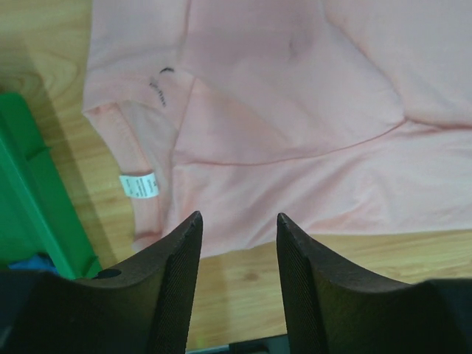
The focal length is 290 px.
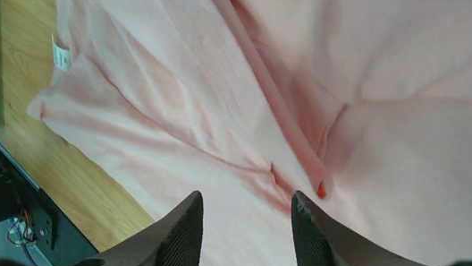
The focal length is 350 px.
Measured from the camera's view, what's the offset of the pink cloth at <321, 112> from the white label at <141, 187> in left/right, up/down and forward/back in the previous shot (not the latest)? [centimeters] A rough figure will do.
right by 17, up by 7 and back by 2
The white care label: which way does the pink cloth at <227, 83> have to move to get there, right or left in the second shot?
left
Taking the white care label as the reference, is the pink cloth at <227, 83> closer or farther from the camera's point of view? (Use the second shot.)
closer
